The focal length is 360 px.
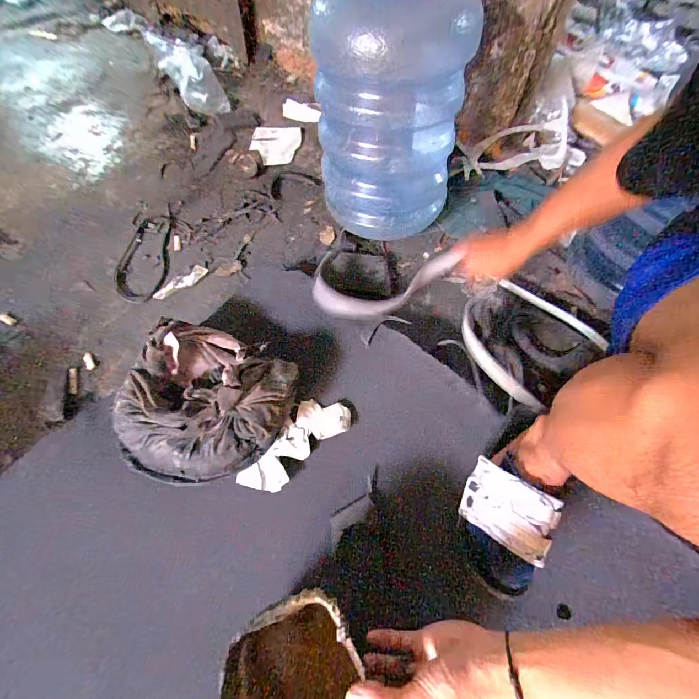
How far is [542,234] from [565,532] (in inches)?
15.08

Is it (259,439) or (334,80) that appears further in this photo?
(334,80)

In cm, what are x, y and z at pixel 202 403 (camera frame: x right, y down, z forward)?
(-19.8, 7.2, 48.5)

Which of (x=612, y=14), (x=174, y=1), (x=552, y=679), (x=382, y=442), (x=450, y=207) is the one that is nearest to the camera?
(x=552, y=679)

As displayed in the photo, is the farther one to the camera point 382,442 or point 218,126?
point 218,126

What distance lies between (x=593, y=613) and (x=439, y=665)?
0.709 ft

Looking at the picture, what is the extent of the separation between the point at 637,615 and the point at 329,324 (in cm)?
52.4

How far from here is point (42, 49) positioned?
4.100 ft

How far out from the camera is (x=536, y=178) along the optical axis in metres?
0.856

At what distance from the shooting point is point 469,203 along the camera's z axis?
2.656 ft

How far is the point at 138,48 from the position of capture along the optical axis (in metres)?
1.201

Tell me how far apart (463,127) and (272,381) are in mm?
737

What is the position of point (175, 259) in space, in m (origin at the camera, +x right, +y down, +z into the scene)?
(-0.362, -0.186, 0.747)

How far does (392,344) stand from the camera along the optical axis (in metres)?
0.604

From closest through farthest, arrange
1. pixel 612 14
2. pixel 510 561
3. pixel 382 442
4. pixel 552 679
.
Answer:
1. pixel 552 679
2. pixel 510 561
3. pixel 382 442
4. pixel 612 14

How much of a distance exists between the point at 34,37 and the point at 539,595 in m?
2.159

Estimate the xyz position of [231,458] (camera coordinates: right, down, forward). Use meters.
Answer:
(-0.160, 0.147, 0.487)

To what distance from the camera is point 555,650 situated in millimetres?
279

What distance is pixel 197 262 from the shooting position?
741 mm

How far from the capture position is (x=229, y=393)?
0.471m

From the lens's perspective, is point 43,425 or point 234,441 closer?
point 234,441

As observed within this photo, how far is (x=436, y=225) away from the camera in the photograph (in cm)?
78.3

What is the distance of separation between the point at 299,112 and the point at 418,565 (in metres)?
1.112
